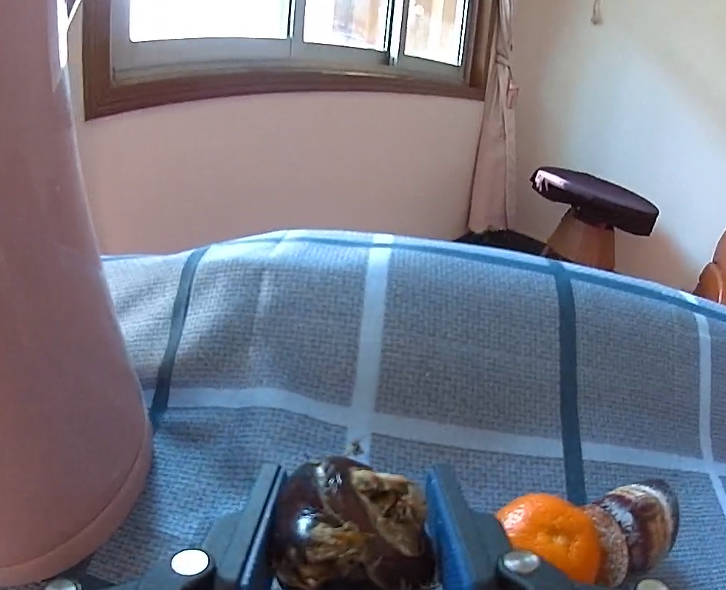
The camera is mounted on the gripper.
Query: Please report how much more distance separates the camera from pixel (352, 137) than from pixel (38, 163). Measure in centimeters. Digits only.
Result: 129.8
